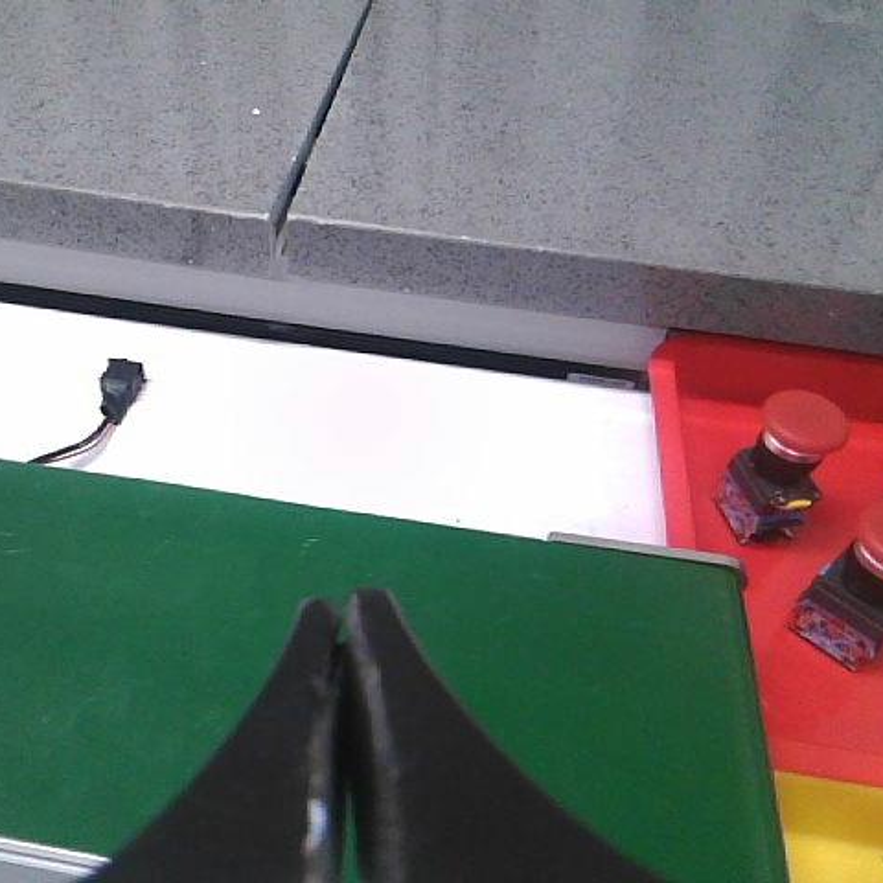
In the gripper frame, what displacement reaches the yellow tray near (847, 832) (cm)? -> Right: 19.3 cm, down: 20.2 cm and forward: 17.9 cm
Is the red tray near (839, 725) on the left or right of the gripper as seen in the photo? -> Right
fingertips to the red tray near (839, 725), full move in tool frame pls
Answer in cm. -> Right: 21.0 cm, down: 18.8 cm and forward: 22.3 cm
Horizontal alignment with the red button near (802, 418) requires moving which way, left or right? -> Right
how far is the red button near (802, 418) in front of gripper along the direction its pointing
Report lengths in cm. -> 28.8 cm
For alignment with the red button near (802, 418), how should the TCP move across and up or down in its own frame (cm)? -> Right: 20.4 cm and down: 7.2 cm
